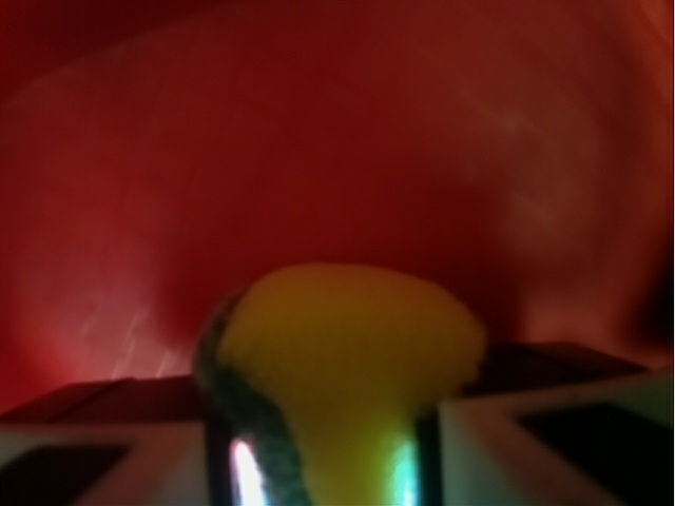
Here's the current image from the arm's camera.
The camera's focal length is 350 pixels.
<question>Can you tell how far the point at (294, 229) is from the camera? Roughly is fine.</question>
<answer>approx. 7 centimeters</answer>
